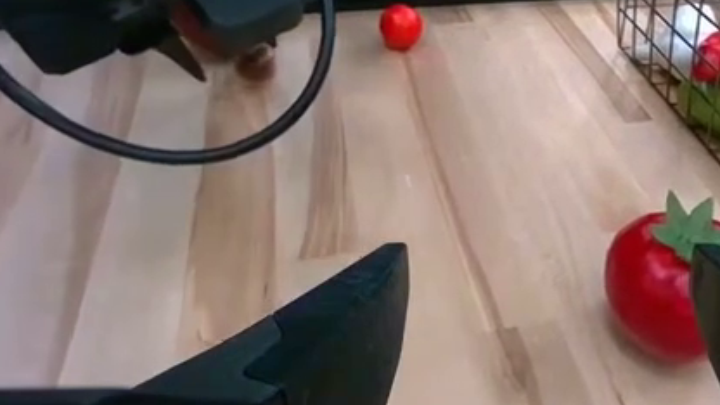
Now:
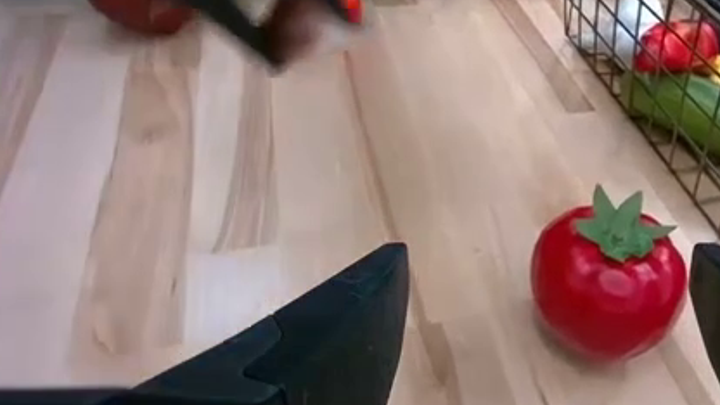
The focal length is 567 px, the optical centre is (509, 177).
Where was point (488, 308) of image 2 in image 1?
[562, 313]
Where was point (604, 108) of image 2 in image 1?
[661, 117]
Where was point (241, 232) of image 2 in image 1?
[323, 241]
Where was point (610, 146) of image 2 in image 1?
[669, 154]
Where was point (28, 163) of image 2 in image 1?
[128, 178]
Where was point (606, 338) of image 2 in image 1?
[684, 340]
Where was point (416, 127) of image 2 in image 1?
[480, 139]
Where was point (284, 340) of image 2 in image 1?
on the gripper
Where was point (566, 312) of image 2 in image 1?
[644, 315]
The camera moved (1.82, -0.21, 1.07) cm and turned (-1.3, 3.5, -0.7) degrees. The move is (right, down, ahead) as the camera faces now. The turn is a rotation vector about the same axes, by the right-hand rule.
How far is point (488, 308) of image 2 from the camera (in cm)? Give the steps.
Same point in image 1: (562, 313)
Lens distortion: small
Without the rotation = (562, 313) rotated by (1.3, -3.5, 0.7) degrees = (525, 299)
Disparity in x = 525 - 488 = 37 px
Pixels from centre = 525 - 509 = 16 px
Depth = (focal length * move right - pixels from centre * move ahead) / disparity = (567 * 1.82 - 16 * 1.07) / 37 = (1031.94 - 17.12) / 37 = 1014.82 / 37 = 27.4 cm
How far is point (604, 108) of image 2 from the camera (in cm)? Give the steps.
Same point in image 1: (661, 117)
Lens distortion: small
Without the rotation = (661, 117) rotated by (1.3, -3.5, 0.7) degrees = (626, 107)
Disparity in x = 626 - 604 = 22 px
Pixels from centre = 626 - 509 = 117 px
Depth = (focal length * move right - pixels from centre * move ahead) / disparity = (567 * 1.82 - 117 * 1.07) / 22 = (1031.94 - 125.19) / 22 = 906.75 / 22 = 41.2 cm
